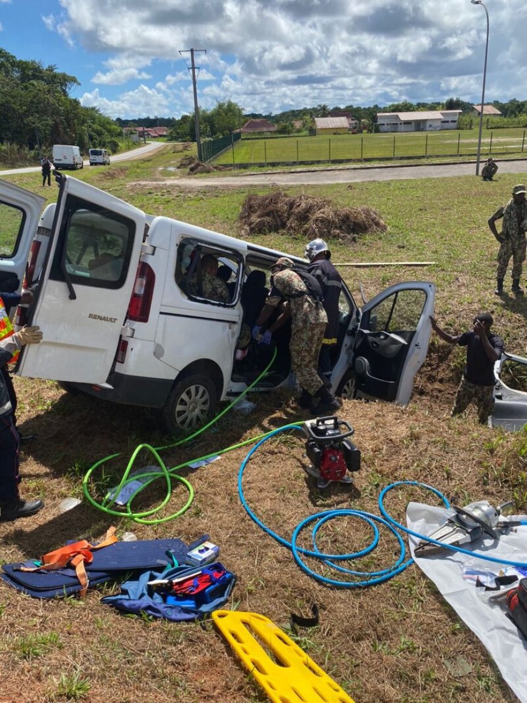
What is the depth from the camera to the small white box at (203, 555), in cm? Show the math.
Edge pixels: (188, 562), (218, 547)
True span parallel to the image plane ~ 20.9 cm
Span in the image = sqrt((218 - 188)**2 + (562 - 547)**2) = 34 px
Focal length ~ 540 px
Depth = focal length * true span / span in the image = 540 * 20.9 / 34 = 331.9 cm
